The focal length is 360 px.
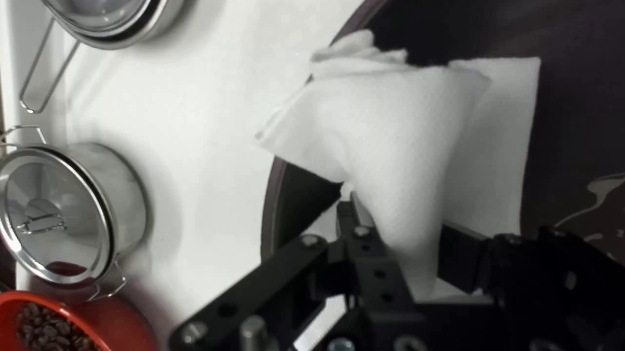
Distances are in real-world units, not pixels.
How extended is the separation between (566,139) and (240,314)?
165 mm

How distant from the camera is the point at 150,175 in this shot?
257 millimetres

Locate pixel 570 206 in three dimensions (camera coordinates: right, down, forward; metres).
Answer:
(0.124, 0.015, 0.173)

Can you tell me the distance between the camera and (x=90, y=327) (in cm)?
23.2

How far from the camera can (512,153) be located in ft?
0.484

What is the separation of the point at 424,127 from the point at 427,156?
1.0 centimetres

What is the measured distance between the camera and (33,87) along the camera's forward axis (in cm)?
25.2

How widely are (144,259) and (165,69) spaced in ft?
0.495

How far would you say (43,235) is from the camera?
249 millimetres

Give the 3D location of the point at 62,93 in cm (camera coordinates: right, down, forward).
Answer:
(-18.3, -6.0, 26.1)

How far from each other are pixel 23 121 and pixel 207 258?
164mm

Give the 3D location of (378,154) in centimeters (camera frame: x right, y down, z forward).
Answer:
(2.4, -0.8, 12.8)

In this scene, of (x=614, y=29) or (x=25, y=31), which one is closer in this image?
(x=614, y=29)

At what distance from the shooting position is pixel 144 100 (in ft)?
0.792

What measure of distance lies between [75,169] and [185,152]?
0.066 metres

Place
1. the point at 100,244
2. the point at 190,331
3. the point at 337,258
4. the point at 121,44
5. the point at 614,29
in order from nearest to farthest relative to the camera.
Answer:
the point at 190,331
the point at 337,258
the point at 614,29
the point at 121,44
the point at 100,244

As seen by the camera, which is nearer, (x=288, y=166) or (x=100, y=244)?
(x=288, y=166)

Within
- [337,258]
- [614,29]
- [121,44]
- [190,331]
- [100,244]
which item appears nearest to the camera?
[190,331]

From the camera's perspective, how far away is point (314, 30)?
0.194 m

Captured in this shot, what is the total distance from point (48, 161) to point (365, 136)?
0.210 m

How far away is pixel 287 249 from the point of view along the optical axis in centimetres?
11.6

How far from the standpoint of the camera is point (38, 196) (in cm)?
24.0

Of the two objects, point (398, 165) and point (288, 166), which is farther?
point (288, 166)
